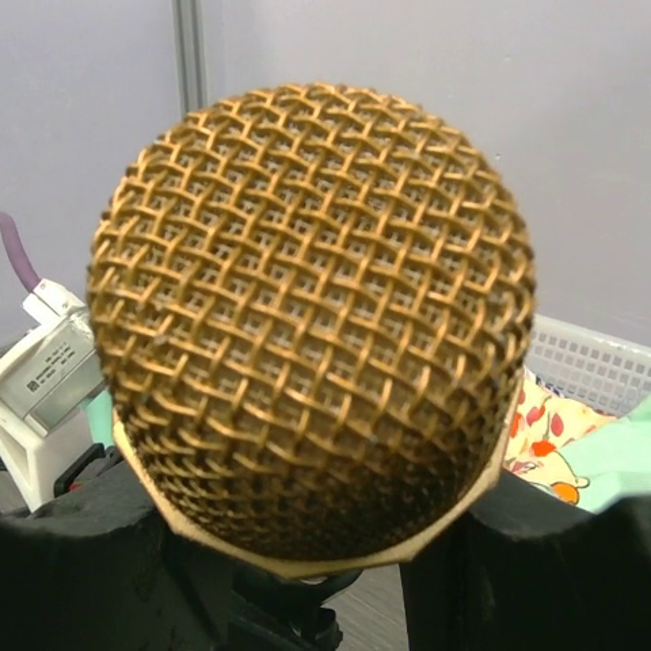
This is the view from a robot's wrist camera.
Question: Before I do anything, I need to know how wide the brown-gold mic is. In cm, please. A rough figure will do. Tell me briefly.
Answer: Best guess: 5 cm.

Question: depth of the brown-gold mic
In cm, please. A rough figure will do. Answer in a sentence.
Answer: The brown-gold mic sits about 6 cm away.

